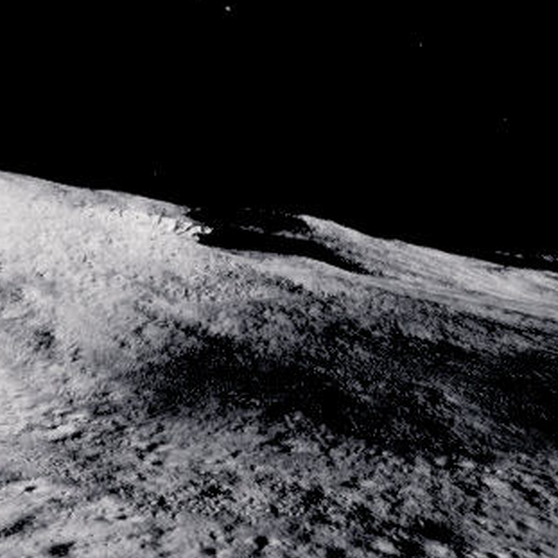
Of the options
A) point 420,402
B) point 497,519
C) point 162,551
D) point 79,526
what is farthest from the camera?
point 420,402

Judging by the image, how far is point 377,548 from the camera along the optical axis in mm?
15057

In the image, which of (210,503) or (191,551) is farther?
(210,503)

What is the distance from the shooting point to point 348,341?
5993cm

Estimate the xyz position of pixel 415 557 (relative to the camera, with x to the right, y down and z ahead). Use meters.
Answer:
(3.52, 7.05, 14.29)

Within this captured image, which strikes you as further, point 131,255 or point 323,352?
point 131,255

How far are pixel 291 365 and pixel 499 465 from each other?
2669cm

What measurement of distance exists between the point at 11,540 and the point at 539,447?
83.6 ft

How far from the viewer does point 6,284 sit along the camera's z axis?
60.6m

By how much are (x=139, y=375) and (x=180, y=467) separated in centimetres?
2372

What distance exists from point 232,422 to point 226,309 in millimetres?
33686

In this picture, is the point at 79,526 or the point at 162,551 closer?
the point at 162,551

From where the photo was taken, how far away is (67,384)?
145 ft

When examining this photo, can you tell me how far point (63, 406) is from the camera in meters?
38.8

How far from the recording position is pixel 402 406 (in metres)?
38.9

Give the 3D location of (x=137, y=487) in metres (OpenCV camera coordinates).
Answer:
(-4.72, 7.33, 21.58)

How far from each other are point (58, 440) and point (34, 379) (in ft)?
49.6

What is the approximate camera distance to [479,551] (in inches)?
581

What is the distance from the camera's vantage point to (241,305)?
71.3 m

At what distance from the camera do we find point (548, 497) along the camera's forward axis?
20724 millimetres

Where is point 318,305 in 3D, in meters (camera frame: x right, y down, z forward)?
(5.77, 3.72, 76.73)

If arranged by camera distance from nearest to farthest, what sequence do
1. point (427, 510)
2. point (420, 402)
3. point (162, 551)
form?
point (162, 551) < point (427, 510) < point (420, 402)

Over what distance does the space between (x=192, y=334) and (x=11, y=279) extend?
61.2 ft
